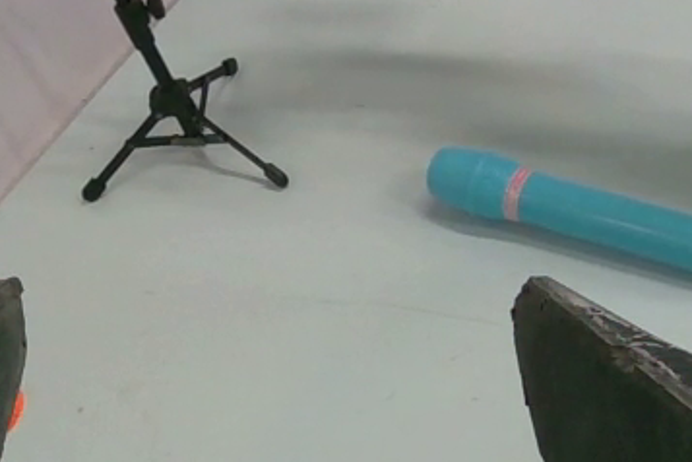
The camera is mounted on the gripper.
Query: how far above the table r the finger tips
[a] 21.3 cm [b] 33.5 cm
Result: b
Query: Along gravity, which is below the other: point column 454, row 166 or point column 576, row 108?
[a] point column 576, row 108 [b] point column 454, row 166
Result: a
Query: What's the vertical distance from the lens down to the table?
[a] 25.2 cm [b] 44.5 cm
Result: b
